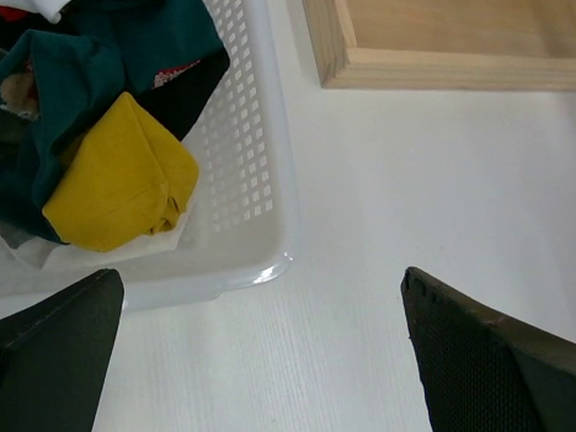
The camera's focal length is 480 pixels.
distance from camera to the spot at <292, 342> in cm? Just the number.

40

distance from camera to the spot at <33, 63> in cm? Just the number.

25

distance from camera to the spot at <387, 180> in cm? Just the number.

48

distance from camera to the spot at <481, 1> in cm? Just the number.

61

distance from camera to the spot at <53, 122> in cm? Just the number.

26

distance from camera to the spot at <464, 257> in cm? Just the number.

50

